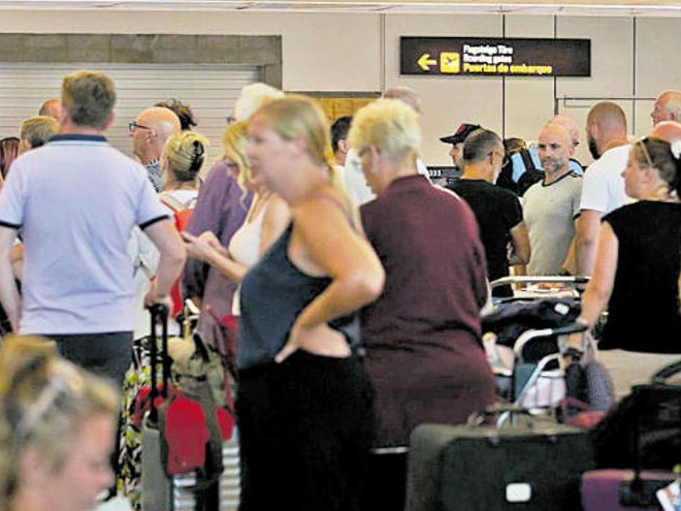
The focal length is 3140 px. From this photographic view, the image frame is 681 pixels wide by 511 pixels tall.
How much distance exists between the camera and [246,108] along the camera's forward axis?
420 inches

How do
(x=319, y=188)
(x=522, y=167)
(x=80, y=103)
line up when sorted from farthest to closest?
(x=522, y=167) → (x=80, y=103) → (x=319, y=188)

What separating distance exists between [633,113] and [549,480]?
19.0m

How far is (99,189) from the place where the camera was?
34.2 ft

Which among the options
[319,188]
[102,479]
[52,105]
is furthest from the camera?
[52,105]

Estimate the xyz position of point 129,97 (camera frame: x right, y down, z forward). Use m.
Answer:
(-1.82, -1.36, 27.00)

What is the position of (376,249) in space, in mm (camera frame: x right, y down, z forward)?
(106, -18, 9319)

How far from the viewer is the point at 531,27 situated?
27727mm

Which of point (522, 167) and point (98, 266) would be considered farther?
point (522, 167)

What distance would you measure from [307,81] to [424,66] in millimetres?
1029

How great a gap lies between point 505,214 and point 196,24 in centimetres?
1294

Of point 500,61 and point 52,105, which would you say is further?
point 500,61

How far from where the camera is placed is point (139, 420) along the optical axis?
39.9 ft

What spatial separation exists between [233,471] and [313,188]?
308 cm

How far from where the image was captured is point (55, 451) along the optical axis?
17.2 feet

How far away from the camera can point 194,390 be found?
10.9 metres

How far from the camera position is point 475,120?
90.4ft

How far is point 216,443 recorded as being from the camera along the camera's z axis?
10.7 meters

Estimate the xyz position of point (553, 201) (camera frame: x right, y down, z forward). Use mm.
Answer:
(1047, -264, 15428)

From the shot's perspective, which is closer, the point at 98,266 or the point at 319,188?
the point at 319,188

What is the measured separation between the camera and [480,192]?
14.4 metres

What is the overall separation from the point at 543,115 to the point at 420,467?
18.9 meters

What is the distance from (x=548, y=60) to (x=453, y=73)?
90 cm
